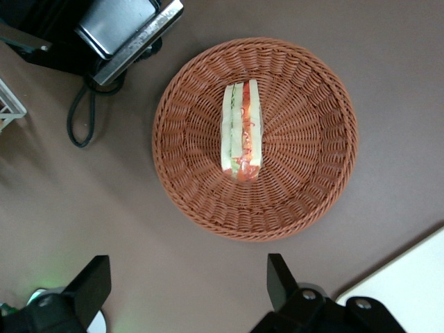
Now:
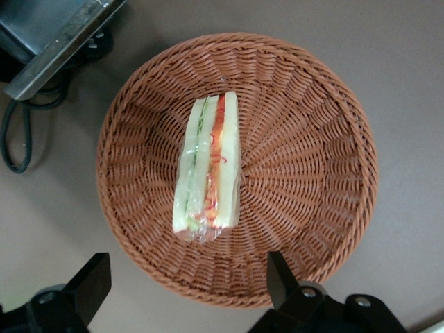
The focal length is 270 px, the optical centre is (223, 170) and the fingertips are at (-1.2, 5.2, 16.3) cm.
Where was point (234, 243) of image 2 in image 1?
[254, 196]
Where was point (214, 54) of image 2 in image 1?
[242, 52]
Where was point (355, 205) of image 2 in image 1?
[343, 158]
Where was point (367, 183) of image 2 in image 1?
[350, 142]
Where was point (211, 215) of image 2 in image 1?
[248, 158]
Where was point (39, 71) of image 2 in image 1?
[120, 63]
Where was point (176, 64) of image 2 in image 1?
[214, 60]
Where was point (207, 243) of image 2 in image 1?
[232, 197]
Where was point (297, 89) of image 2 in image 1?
[300, 77]
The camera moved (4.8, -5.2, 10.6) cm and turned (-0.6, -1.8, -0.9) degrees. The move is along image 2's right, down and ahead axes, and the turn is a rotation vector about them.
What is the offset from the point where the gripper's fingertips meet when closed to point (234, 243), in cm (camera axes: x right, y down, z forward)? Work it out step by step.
Match in image 1: (254, 196)
Lens distortion: small
Corrected for the turn = (254, 196) rotated by (0.6, 1.8, 0.9) degrees = (262, 194)
Disparity in y = 194 - 243 = -49 px
Pixels from centre = 194 - 170 = 24 px
Depth = (focal length * move down - pixels from centre * move ahead) / disparity = (270 * (-5.2) - 24 * 10.6) / (-49) = (-1404 - 254.4) / (-49) = -1658.4 / (-49) = 33.8 cm
Right of the camera = (x - centre x) * depth / focal length = (234 - 223) * 33.8 / 270 = 1.4 cm
Down from the camera = (y - centre y) * depth / focal length = (243 - 170) * 33.8 / 270 = 9.1 cm
Offset = (right, down, depth) - fingertips = (1.4, 9.1, 33.8) - (-1.2, 5.2, 16.3) = (2.6, 3.9, 17.5) cm
Between the fingers? no
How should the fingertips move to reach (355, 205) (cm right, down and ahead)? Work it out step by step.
Match in image 1: (343, 158)
Lens distortion: small
Corrected for the turn = (343, 158) rotated by (0.6, 1.8, 0.9) degrees = (354, 157)
Disparity in y = 157 - 205 = -48 px
Pixels from centre = 157 - 170 = -13 px
Depth = (focal length * move down - pixels from centre * move ahead) / disparity = (270 * (-5.2) - (-13) * 10.6) / (-48) = (-1404 - (-137.8)) / (-48) = -1266.2 / (-48) = 26.4 cm
Right of the camera = (x - centre x) * depth / focal length = (355 - 223) * 26.4 / 270 = 12.9 cm
Down from the camera = (y - centre y) * depth / focal length = (205 - 170) * 26.4 / 270 = 3.4 cm
Offset = (right, down, depth) - fingertips = (12.9, 3.4, 26.4) - (-1.2, 5.2, 16.3) = (14.1, -1.8, 10.1) cm
Between the fingers? no
